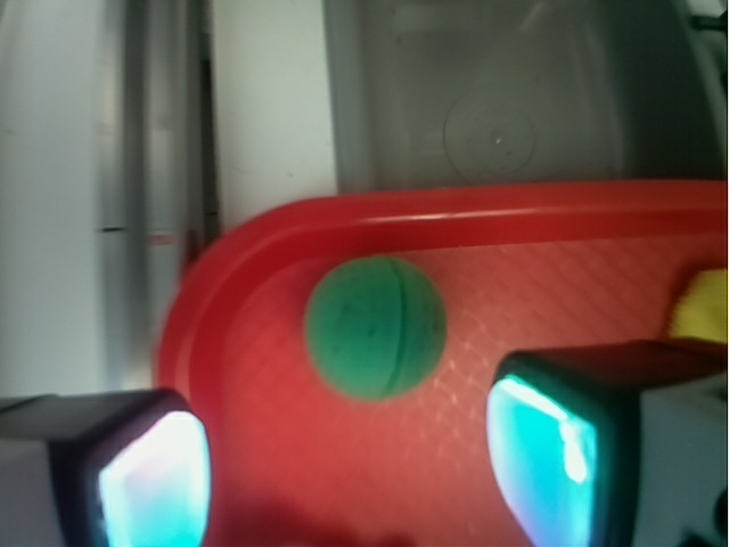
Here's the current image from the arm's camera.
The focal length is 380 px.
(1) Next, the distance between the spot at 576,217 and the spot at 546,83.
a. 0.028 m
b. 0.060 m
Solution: b.
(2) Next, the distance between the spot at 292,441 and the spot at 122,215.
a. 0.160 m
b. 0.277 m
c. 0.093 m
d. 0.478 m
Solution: c.
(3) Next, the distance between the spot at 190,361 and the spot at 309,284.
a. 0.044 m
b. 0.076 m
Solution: a.
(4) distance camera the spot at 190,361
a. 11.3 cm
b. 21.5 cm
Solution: a.
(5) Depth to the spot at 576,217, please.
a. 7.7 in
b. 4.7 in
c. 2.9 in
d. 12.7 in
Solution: b.
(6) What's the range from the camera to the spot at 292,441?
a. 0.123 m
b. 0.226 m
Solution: a.
